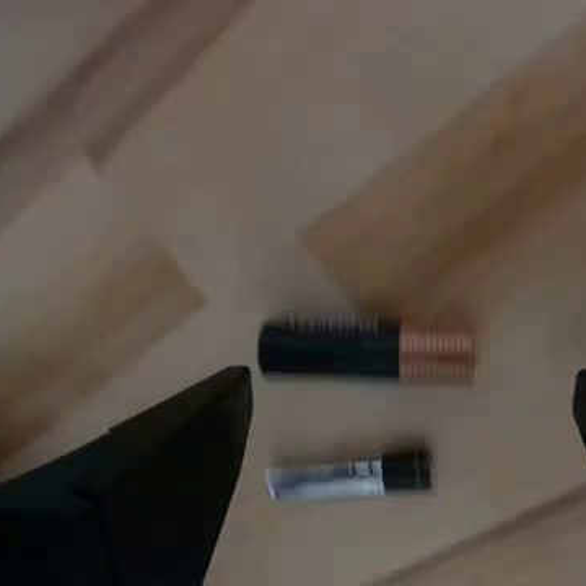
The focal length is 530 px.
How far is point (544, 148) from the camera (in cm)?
10.8
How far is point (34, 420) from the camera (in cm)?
14.9
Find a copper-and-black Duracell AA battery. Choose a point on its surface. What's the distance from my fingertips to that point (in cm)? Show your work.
Where the fingertips would meet: at (412, 390), depth ≈ 11.0 cm
Copper-and-black Duracell AA battery: at (344, 347), depth ≈ 11.6 cm
Ahead = object depth - fingertip depth = 11.6 - 11.0 = 0.6 cm
Right of the fingertips ≈ -1.4 cm
Down from the fingertips ≈ -0.8 cm
Total distance = √(ahead² + right² + down²) = √(0.6² + (-1.4)² + (-0.8)²) = 1.7 cm
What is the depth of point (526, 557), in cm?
14.2
